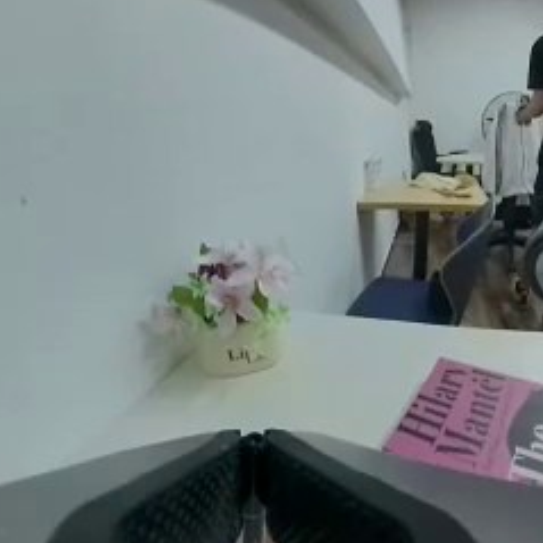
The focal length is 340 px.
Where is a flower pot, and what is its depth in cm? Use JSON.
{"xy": [251, 346], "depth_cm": 45.0}
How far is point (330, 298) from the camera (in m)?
1.288
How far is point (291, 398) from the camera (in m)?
0.417
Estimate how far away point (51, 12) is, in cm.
30.3
